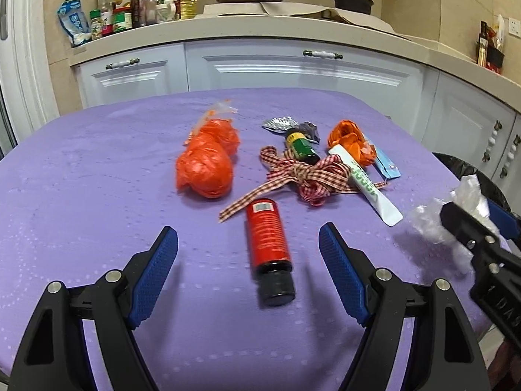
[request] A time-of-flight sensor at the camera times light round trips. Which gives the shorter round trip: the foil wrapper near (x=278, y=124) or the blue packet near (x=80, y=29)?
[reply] the foil wrapper
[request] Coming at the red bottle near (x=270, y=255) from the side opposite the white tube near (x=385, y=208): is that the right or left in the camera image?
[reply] left
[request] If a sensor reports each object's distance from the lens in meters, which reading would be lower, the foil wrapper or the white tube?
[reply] the white tube
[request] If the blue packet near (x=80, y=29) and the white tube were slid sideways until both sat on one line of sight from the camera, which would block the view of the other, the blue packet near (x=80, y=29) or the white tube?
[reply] the white tube
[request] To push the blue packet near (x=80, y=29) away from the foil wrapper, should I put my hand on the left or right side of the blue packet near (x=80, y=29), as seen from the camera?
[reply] right
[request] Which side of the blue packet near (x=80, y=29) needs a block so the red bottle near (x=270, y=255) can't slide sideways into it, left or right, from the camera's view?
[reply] right
